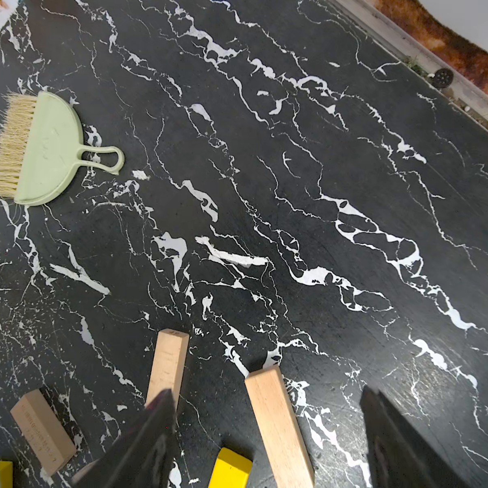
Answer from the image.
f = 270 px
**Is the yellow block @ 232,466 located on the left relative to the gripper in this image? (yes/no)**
Yes.

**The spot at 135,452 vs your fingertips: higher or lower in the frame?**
Lower.

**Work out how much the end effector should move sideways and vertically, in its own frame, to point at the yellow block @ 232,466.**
0.033 m to the left; 0.167 m down.

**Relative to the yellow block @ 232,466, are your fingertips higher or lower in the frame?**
Higher.

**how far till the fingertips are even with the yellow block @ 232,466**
0.065 m.

